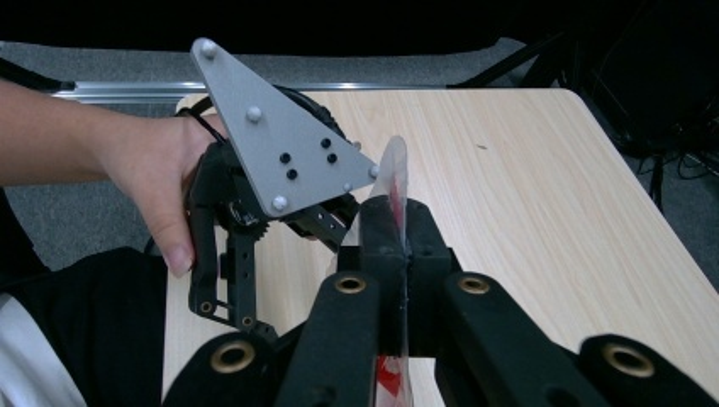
I want to know how far the spot at pixel 643,307 is from the spot at pixel 409,73. Measure in centimetres. Digits only.
117.5
Given 300 cm, is the spot at pixel 409,73 nearer the camera than that? Yes or no?
Yes.
how far away is the spot at pixel 309,267 from the spot at pixel 177,95
Measure in centimetres. Digits only.
108.4
How far is the spot at pixel 309,267 from me, looking through this camera? Measure in centimetres. Digits only.
36.3
closer one? the spot at pixel 643,307 / the spot at pixel 187,194
spot at pixel 187,194
Measure the straight-line distance from the spot at pixel 26,351 to the spot at pixel 187,194. Measure in centimetres. Digits only.
26.7
How far into the scene is the spot at pixel 26,351, counting from the camera? Measure in centimetres. Digits only.
31.6
